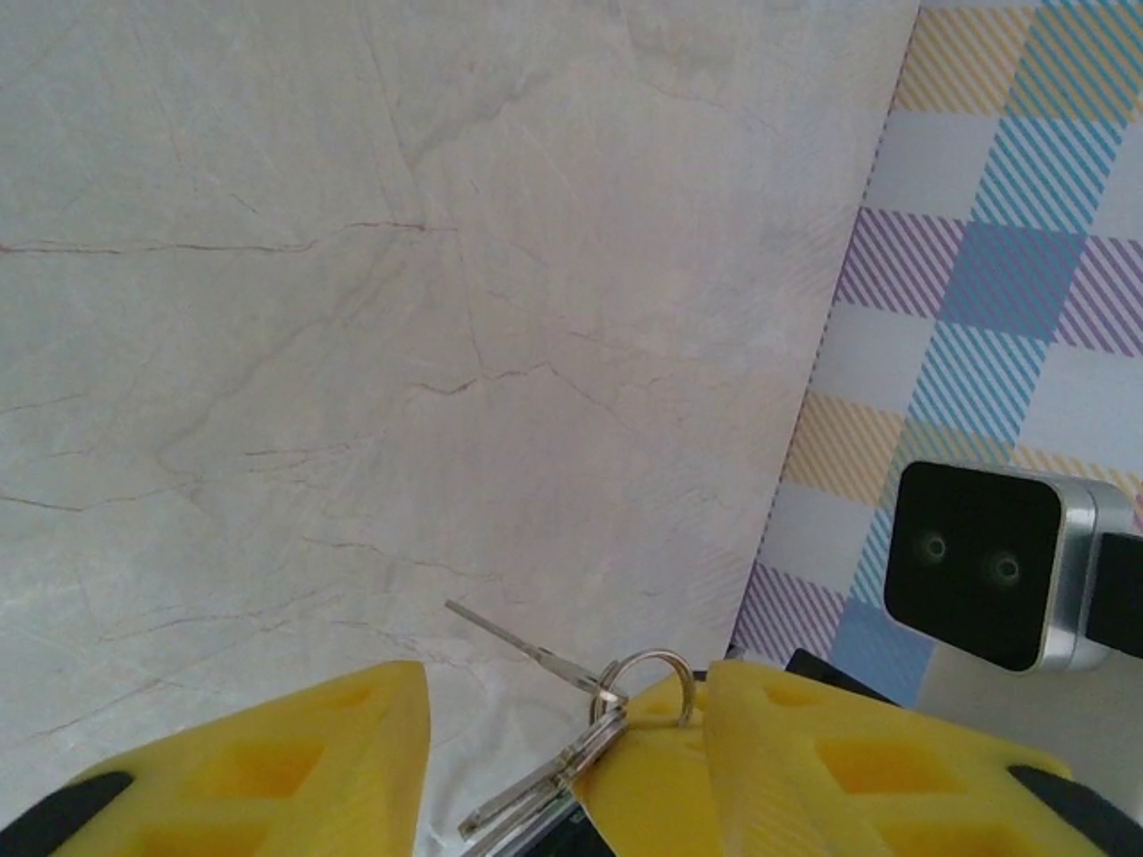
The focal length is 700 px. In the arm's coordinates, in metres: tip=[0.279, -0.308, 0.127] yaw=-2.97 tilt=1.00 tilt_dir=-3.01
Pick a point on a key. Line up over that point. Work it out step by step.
Key: at (581, 757)
Going straight down, the gripper lands at: (129, 473)
Error right in the picture ~ 0.015 m
Error up in the picture ~ -0.033 m
Picture right, in the arm's axes = (cos(yaw), sin(yaw)) = (cos(-2.97), sin(-2.97)) = (-0.985, -0.171)
Picture up, in the arm's axes = (-sin(yaw), cos(yaw)) = (0.171, -0.985)
Move = error right * picture right + error up * picture up = 0.015 * (-0.985, -0.171) + (-0.033) * (0.171, -0.985) = (-0.020, 0.030) m
Target = tip + move = (0.279, -0.308) + (-0.020, 0.030) = (0.259, -0.278) m
Distance to move = sqrt((-0.020)**2 + 0.030**2) = 0.036 m
Lined up before moving (within 0.02 m)? 0.036 >= 0.02, so no
